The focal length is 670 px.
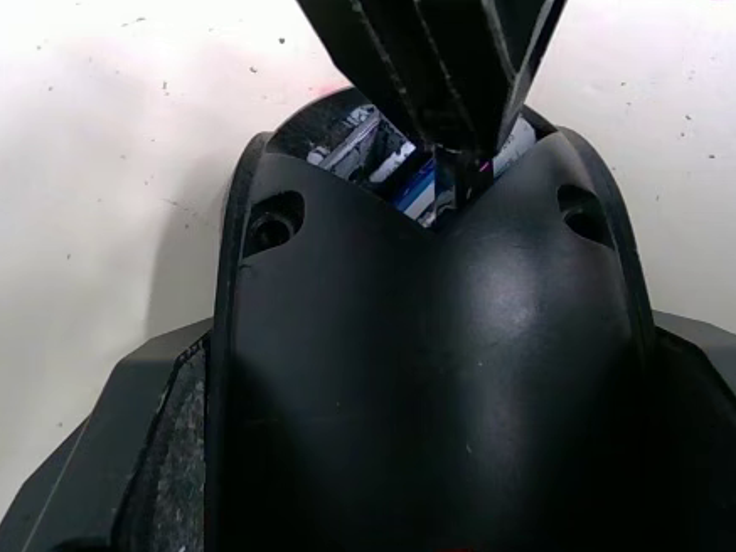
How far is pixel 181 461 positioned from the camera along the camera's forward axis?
0.069m

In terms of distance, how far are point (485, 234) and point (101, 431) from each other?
54 millimetres

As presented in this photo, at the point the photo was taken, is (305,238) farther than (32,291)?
No

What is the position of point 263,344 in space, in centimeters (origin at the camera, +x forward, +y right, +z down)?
(8.1, -1.3, 0.8)

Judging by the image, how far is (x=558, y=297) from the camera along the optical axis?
8.4 centimetres

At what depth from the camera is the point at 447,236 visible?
0.283 feet

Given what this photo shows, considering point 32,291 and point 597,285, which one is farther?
point 32,291

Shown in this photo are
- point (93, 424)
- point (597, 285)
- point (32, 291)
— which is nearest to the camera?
point (93, 424)

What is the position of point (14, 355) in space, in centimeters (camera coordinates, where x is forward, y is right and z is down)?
(10.4, -5.6, 1.3)

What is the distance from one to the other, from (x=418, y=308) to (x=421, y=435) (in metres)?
0.015

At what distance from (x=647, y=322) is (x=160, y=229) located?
0.078 meters

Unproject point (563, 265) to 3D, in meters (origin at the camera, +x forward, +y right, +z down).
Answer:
(0.086, 0.025, -0.001)

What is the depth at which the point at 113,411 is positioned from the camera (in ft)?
0.217

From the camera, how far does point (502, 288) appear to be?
8.3 cm

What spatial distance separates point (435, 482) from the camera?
0.074 m

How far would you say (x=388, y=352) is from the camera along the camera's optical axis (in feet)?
0.264

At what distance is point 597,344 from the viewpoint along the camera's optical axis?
82 mm

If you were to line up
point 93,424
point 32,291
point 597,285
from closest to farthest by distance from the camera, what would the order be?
point 93,424 < point 597,285 < point 32,291

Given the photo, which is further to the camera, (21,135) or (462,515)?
(21,135)

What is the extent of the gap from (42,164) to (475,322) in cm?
8.6

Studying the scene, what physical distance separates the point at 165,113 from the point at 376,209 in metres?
0.057

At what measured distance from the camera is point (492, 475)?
2.94 inches
